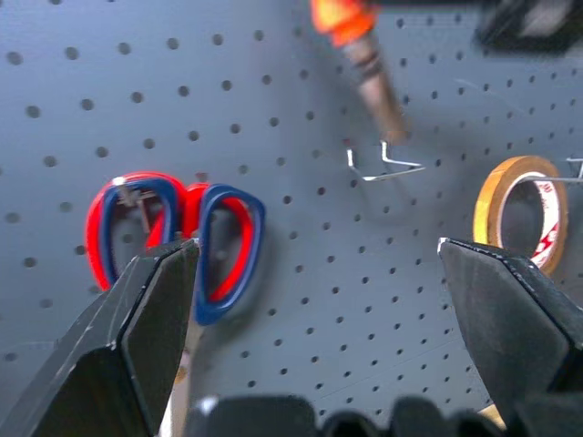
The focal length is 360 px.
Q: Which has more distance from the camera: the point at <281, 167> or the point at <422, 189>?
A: Probably the point at <422, 189>.
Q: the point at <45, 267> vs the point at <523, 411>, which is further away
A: Looks like the point at <45, 267>.
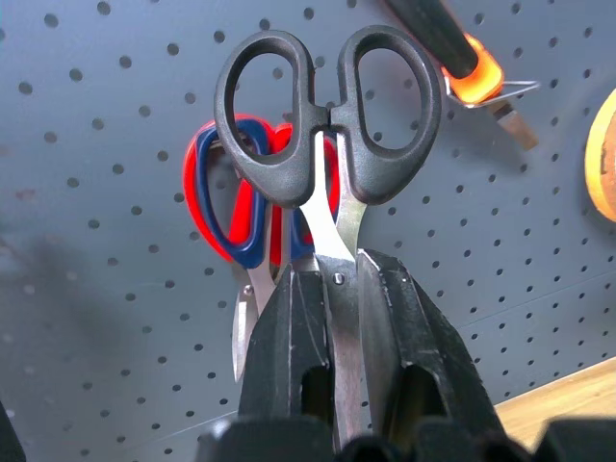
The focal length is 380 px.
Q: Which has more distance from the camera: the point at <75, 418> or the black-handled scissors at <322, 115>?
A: Probably the point at <75, 418>.
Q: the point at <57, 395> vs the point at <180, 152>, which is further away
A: Looks like the point at <57, 395>.
